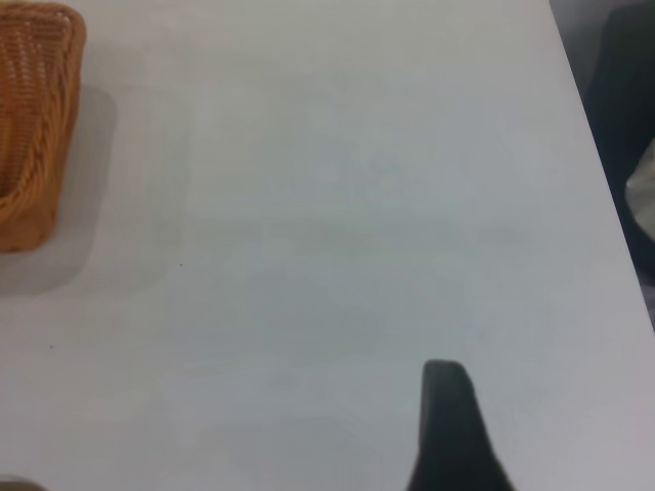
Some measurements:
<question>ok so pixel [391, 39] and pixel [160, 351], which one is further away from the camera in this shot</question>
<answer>Pixel [391, 39]</answer>
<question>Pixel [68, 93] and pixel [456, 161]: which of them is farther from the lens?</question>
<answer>Pixel [456, 161]</answer>
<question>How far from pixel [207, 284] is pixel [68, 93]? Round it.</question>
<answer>16 cm</answer>
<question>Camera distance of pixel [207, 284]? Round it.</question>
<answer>46 cm</answer>
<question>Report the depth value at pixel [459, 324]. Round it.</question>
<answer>46 cm</answer>
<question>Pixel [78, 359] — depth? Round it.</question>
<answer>43 cm</answer>
